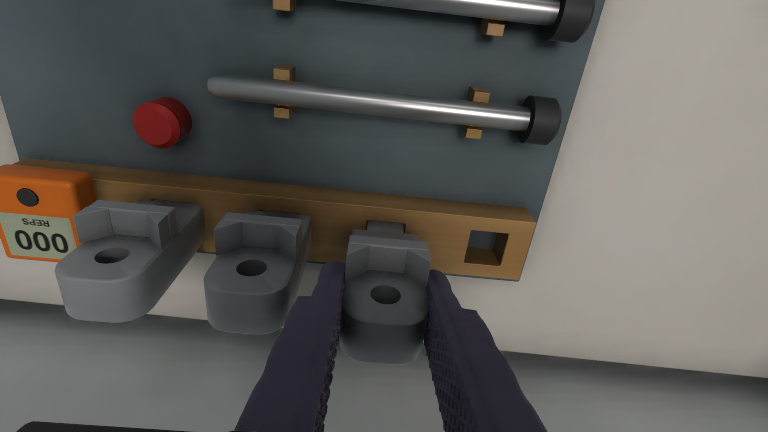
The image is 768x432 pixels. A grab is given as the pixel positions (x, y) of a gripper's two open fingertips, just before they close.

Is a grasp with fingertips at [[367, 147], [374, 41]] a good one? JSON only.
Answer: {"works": true}

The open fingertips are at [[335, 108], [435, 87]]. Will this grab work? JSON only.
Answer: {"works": false, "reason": "too_narrow"}

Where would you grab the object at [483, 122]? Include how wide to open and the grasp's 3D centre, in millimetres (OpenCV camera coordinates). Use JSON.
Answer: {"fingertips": [[381, 130], [387, 64]], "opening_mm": 34, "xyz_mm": [0, -62, 221]}

